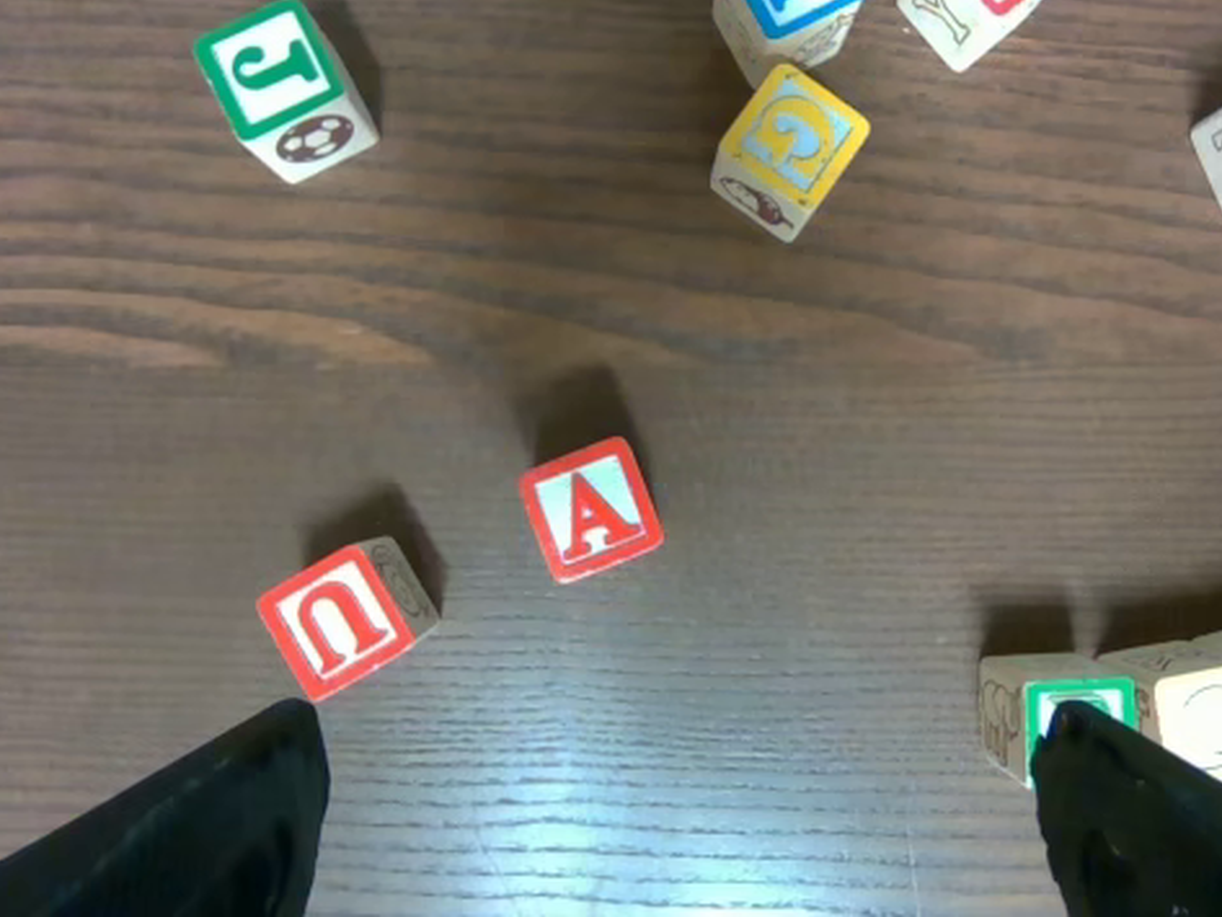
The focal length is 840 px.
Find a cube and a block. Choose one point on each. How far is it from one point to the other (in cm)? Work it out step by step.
Cube: at (350, 610), depth ≈ 21.1 cm
Block: at (303, 127), depth ≈ 22.0 cm
Offset across the image ≈ 12.7 cm
Depth offset = 22.0 - 21.1 = 0.9 cm
Total distance = √(offset across the image² + depth offset²) = √(12.7² + 0.9²) = 12.7 cm
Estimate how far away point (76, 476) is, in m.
0.240
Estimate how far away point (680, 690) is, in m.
0.245
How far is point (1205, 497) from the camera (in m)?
0.253
